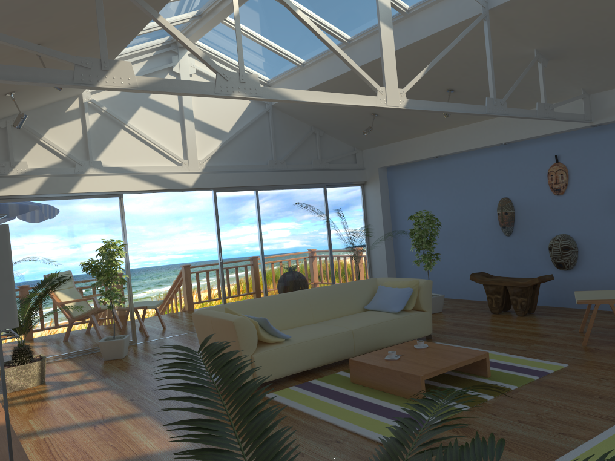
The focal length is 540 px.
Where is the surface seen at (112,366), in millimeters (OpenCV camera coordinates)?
(-2133, 1492, 5866)

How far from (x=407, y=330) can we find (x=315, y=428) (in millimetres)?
2137

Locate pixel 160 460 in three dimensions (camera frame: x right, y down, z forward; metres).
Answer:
(-0.91, 1.42, 3.30)

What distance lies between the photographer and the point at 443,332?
607 centimetres

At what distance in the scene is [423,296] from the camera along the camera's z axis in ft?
18.7

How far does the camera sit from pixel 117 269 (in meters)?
6.96

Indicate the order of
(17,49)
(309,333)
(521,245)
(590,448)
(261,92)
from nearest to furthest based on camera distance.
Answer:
(590,448) < (261,92) < (17,49) < (309,333) < (521,245)

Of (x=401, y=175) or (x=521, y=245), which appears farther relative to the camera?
(x=401, y=175)

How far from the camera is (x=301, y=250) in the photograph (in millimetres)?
8587

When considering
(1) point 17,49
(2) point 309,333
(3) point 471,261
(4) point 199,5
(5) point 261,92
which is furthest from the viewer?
(3) point 471,261

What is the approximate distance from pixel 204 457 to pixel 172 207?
521 inches

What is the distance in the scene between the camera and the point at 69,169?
6.61m

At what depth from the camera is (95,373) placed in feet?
18.5

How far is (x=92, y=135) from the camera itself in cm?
683

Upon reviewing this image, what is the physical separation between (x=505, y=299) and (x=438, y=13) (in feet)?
11.6

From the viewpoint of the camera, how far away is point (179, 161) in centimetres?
746

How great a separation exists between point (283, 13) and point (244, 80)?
10.9ft

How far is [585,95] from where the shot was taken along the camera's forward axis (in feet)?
20.1

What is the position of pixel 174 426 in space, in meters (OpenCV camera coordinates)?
(-0.96, 1.41, 3.87)

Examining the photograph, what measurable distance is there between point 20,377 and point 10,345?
1.19 m

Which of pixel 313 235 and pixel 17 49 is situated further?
pixel 313 235

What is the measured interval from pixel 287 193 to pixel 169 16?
3242 mm

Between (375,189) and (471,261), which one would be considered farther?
(375,189)
